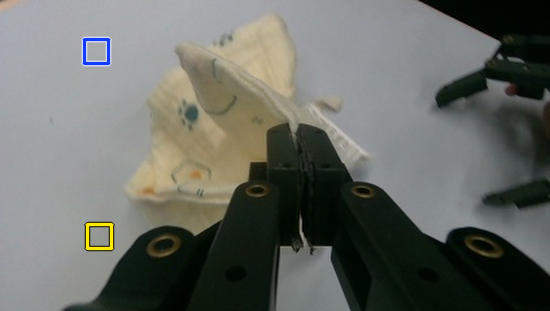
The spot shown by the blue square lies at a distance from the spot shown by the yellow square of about 0.17 m.
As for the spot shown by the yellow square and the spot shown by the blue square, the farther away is the spot shown by the blue square.
